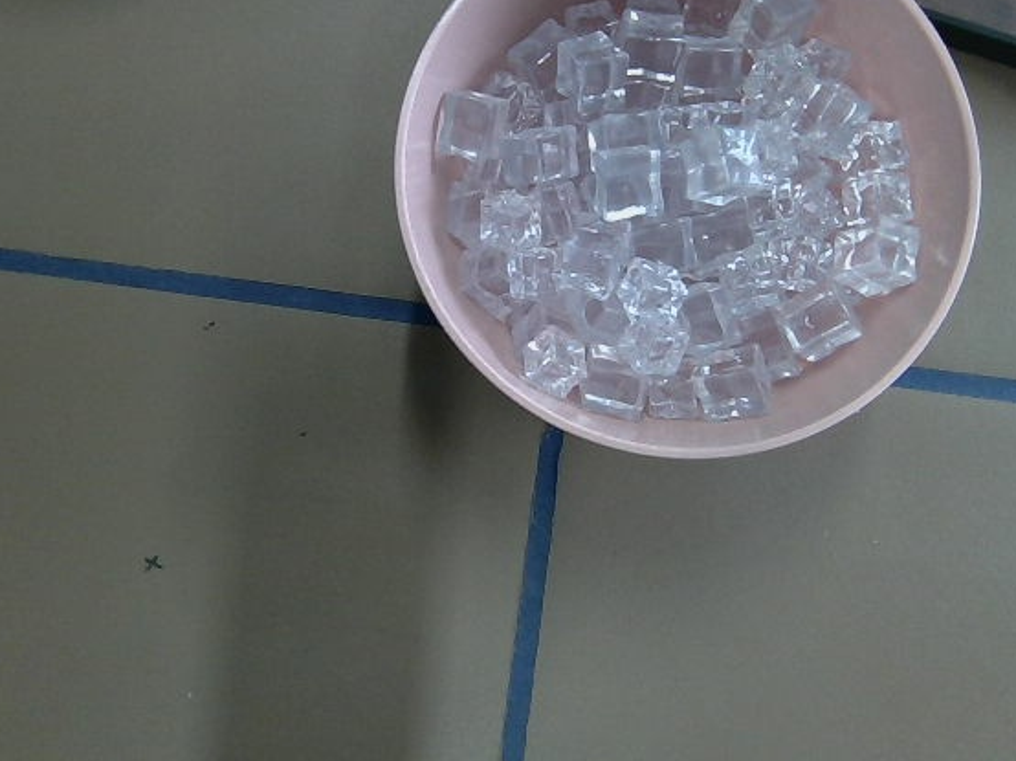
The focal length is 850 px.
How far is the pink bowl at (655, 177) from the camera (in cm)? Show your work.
True size ≈ 20.5 cm
Endpoints: (397, 177), (978, 177)
Apparent size = 978 - 397 = 581 px
Depth = focal length × true size / apparent size = 850 × 20.5 / 581 = 30.0 cm
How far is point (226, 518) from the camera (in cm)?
37.2
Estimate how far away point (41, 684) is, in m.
0.365
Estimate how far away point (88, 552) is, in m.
0.371
